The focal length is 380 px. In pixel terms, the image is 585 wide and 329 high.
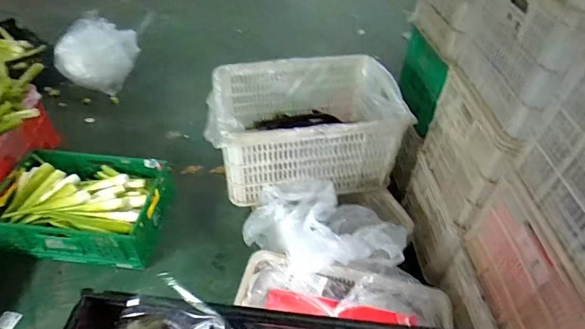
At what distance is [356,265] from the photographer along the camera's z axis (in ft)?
3.953

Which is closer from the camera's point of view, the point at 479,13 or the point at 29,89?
the point at 479,13

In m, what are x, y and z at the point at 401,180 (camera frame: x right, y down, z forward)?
(0.507, 0.075, 1.780)

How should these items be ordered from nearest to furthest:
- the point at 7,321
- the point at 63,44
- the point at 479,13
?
the point at 479,13 < the point at 7,321 < the point at 63,44

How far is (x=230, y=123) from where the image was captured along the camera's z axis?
117.5cm

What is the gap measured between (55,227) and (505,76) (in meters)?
1.600

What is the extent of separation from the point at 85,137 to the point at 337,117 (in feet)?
5.008

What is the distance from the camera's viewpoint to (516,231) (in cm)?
91.2

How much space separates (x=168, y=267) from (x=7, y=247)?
0.611 meters

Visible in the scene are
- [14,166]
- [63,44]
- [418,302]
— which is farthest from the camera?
[63,44]

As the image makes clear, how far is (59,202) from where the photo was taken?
1560 millimetres

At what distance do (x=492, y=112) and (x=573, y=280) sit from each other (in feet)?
1.493

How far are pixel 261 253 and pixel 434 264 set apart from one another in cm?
65.1

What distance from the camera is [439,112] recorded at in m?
1.302

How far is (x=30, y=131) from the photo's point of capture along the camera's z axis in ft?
6.180

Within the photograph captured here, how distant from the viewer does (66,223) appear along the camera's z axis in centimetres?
146.1

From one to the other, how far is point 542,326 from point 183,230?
1581mm

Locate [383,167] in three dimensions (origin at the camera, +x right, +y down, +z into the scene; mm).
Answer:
(330, 10, 1386)

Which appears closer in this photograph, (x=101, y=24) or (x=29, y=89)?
(x=29, y=89)

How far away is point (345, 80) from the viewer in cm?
159.8

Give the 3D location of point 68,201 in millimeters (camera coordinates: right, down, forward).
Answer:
(-909, 151, 1558)

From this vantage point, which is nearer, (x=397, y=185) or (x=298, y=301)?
(x=298, y=301)

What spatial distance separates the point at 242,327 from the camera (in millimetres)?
597
